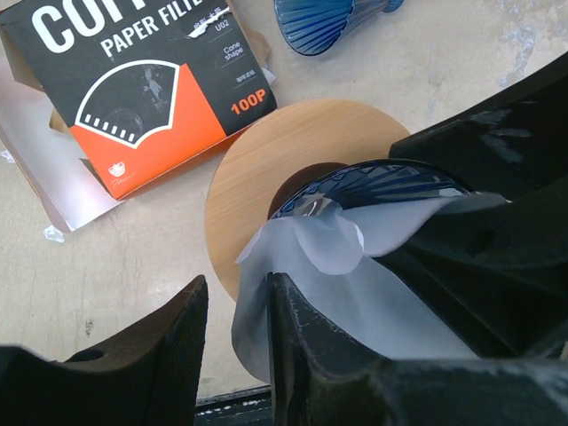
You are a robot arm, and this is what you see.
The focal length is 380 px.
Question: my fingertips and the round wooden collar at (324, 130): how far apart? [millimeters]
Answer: 83

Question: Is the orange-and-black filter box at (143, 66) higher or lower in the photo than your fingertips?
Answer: higher

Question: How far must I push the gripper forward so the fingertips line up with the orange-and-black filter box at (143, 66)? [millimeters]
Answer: 158

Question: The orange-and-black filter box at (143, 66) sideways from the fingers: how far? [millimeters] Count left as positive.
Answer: 70

